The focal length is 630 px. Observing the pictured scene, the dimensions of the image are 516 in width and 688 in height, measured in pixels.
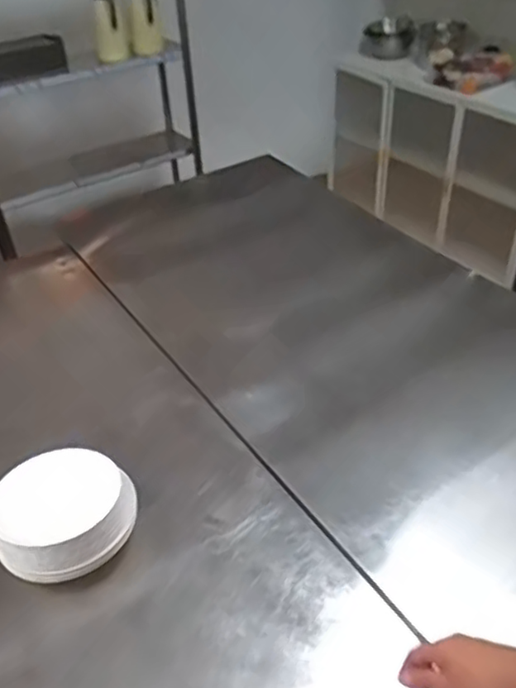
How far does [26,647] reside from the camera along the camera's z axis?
2.874 ft

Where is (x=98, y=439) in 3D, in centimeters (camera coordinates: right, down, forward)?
(-31.0, 18.7, 122.8)

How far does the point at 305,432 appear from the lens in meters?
1.16

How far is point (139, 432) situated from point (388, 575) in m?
0.54

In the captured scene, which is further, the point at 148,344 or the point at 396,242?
the point at 396,242

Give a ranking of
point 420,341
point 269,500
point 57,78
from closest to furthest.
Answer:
point 269,500 < point 420,341 < point 57,78

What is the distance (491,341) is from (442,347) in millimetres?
165

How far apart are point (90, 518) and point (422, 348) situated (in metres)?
1.29

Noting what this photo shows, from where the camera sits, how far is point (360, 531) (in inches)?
39.91

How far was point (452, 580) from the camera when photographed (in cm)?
97.6

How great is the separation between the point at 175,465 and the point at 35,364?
367mm

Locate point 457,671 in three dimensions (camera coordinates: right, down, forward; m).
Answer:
(0.206, 0.338, 0.649)

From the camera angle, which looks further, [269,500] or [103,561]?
[269,500]

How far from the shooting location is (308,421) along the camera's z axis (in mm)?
1171

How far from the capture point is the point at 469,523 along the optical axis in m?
1.03

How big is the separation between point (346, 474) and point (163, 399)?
38.5 centimetres

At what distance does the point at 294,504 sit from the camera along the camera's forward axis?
1.06 meters

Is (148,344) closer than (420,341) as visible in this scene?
Yes

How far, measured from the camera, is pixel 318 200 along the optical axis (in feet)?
6.26

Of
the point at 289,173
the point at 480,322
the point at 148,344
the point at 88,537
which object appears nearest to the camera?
the point at 88,537

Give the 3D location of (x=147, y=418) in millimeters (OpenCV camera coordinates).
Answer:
(-217, 146, 1237)

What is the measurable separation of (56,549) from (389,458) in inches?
23.01

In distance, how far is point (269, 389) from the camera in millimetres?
1233
